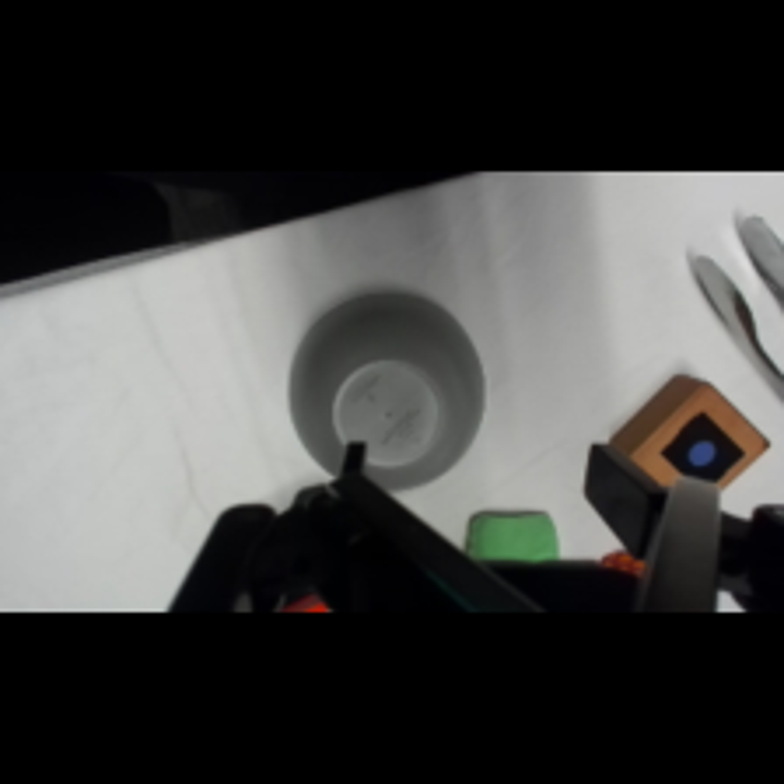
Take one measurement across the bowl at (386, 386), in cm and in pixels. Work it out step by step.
Real size ≈ 15.7 cm
Opposite edges: (292, 392), (484, 392)
Size in the image = 484 - 292 = 192 px
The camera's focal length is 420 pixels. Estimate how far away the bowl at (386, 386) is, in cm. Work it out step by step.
Depth = focal length * real size / size in the image = 420 * 15.7 / 192 = 34.3 cm
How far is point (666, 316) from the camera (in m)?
0.372
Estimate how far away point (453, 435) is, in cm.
33.7
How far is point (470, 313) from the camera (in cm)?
36.5
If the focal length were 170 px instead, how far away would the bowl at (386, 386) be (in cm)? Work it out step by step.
Depth = focal length * real size / size in the image = 170 * 15.7 / 192 = 13.9 cm
